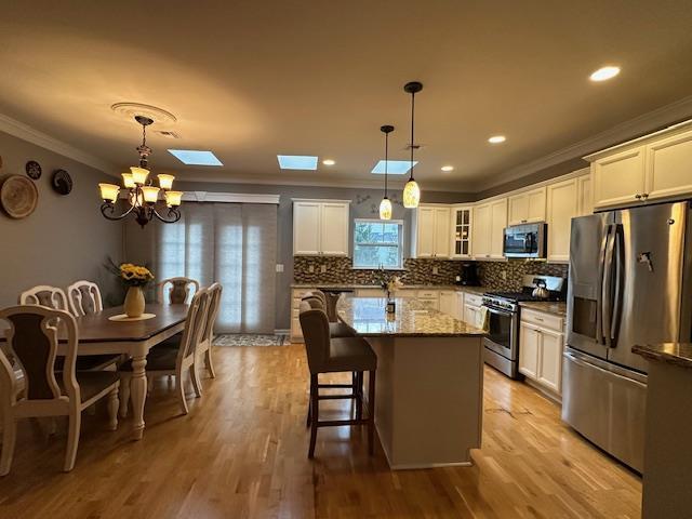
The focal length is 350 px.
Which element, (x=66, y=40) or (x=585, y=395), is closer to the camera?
(x=66, y=40)

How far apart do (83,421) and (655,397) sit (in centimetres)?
365

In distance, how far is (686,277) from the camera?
199cm

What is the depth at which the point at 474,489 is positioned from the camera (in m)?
2.04

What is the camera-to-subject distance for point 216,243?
5.55 m

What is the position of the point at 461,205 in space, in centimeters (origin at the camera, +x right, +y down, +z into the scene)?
(184, -86, 552)

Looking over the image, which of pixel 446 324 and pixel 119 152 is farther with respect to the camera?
pixel 119 152

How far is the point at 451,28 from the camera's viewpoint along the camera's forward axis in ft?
5.98

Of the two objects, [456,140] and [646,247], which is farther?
[456,140]

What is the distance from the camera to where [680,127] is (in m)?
2.15

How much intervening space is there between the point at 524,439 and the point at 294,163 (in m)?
4.20

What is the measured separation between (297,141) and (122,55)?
182cm

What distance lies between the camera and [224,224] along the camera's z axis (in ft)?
18.2

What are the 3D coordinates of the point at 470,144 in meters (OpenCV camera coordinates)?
(1.36, -1.25, 3.76)

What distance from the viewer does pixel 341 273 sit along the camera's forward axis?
5762mm

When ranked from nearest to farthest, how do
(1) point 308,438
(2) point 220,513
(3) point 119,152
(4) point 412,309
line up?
1. (2) point 220,513
2. (1) point 308,438
3. (4) point 412,309
4. (3) point 119,152

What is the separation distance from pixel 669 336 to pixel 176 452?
10.5 ft

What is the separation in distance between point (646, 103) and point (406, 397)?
114 inches

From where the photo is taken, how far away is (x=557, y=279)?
3895mm

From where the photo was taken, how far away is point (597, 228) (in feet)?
8.30

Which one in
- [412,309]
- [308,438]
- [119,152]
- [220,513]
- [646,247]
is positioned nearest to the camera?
[220,513]

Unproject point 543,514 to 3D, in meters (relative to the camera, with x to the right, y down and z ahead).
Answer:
(1.05, 1.36, 1.84)

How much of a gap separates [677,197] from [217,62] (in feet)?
10.0
